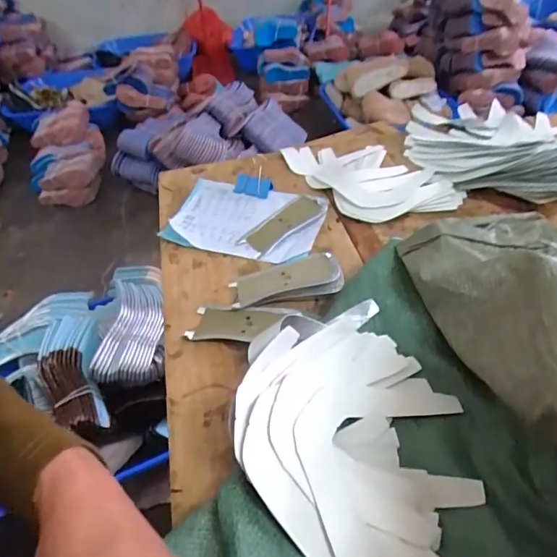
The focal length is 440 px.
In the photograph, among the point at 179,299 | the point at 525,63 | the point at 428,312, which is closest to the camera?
the point at 428,312

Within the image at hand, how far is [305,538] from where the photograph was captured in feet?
0.98

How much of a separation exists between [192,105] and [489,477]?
2.45 metres

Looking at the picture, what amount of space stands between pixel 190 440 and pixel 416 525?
0.19 meters

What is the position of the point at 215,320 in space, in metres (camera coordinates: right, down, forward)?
(-0.066, 0.044, 0.464)

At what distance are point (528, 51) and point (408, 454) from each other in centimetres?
218.0

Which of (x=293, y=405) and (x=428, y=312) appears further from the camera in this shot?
(x=428, y=312)

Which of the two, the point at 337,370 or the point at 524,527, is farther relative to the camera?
the point at 337,370

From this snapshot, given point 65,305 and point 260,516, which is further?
point 65,305

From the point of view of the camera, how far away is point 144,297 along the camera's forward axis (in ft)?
3.29

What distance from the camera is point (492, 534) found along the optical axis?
11.49 inches

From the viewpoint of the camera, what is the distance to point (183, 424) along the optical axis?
0.39 metres

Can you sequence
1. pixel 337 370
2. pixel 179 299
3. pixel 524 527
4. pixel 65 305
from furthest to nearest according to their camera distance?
pixel 65 305 > pixel 179 299 > pixel 337 370 > pixel 524 527

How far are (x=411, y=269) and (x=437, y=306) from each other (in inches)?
1.78

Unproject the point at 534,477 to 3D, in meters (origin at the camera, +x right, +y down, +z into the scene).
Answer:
(0.178, 0.139, 0.308)

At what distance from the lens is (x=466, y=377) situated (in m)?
0.38

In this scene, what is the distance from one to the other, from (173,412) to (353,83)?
1954 mm

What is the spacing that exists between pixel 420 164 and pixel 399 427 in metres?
0.44

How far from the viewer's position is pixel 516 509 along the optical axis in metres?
0.30

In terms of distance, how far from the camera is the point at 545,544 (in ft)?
0.94

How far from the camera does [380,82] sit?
6.138 ft

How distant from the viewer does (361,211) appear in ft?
1.87

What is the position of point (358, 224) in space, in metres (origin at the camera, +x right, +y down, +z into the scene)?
(0.102, -0.069, 0.566)
